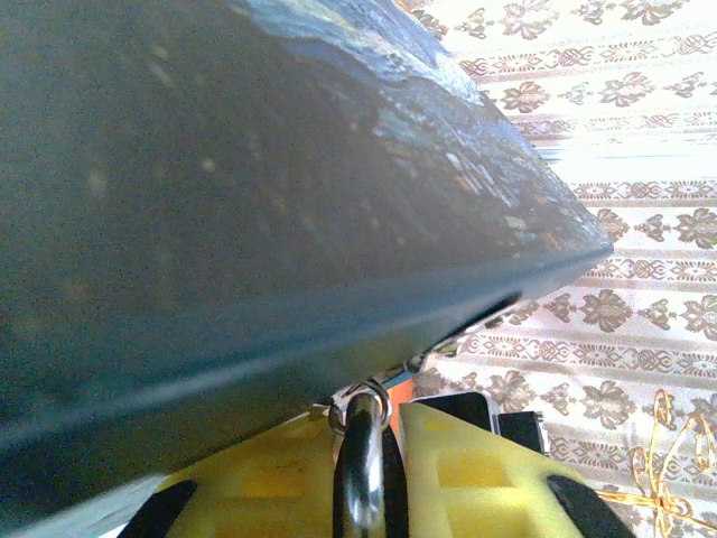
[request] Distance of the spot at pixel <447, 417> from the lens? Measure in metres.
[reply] approx. 0.084 metres
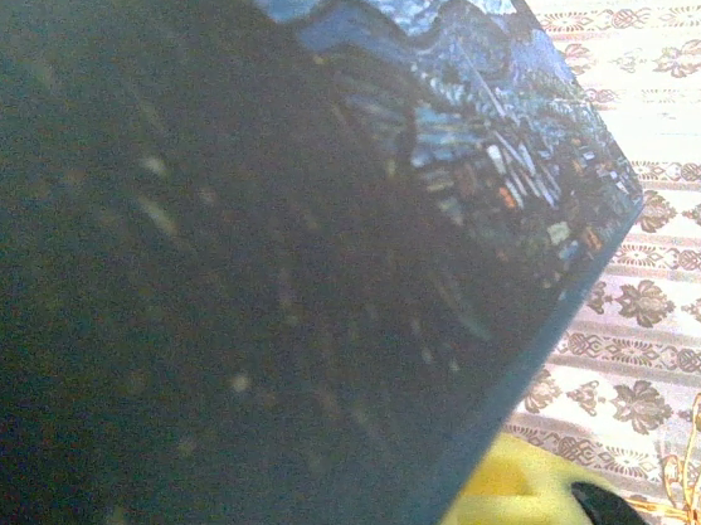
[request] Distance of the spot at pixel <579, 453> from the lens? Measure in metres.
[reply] approx. 0.624 metres
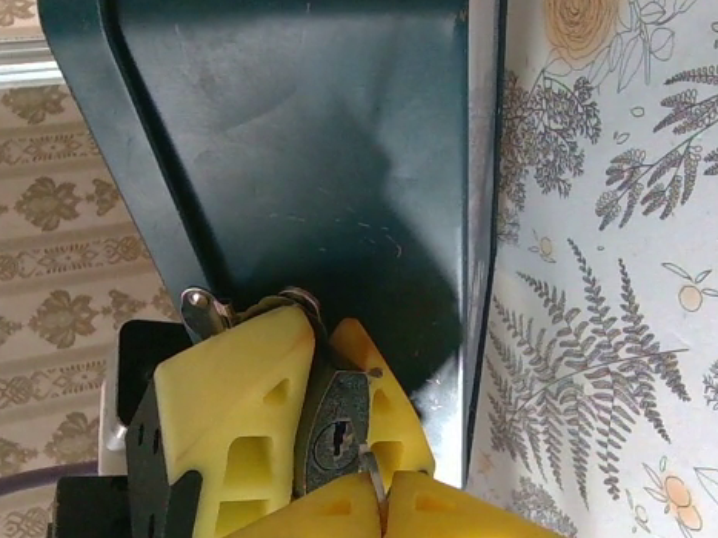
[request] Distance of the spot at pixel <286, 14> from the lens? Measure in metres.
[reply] approx. 0.101 metres
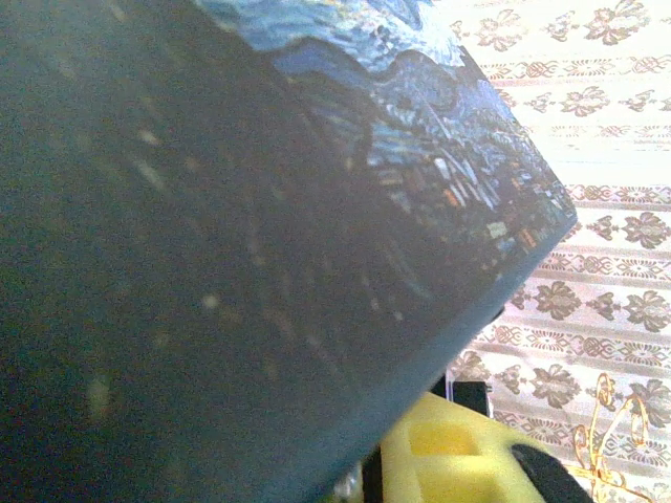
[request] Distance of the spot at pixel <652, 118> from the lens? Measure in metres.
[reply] approx. 0.637 metres
